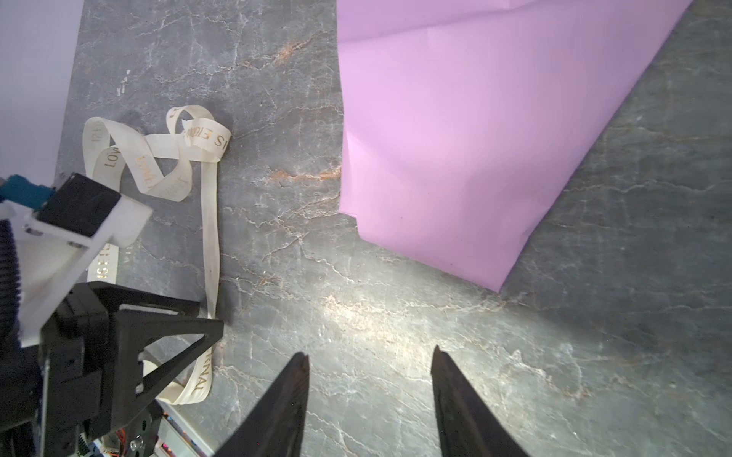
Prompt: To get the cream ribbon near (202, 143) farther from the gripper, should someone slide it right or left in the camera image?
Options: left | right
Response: left

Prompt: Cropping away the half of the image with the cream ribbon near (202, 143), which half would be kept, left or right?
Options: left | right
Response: right

